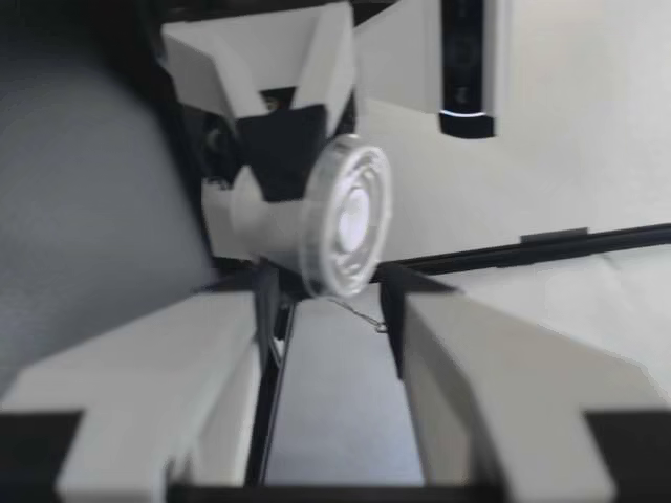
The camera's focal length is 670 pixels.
- the camera and pixel (x=533, y=144) less than 0.33 m apart? Reply YES or NO.
- NO
- Is the gap between the camera and pixel (x=293, y=141) smaller than 0.3 m? Reply YES or NO.
- YES
- What depth does the camera see pixel (x=440, y=144) at? Tell me briefly.
- Seen from the camera, pixel (x=440, y=144) lies at a depth of 0.791 m.
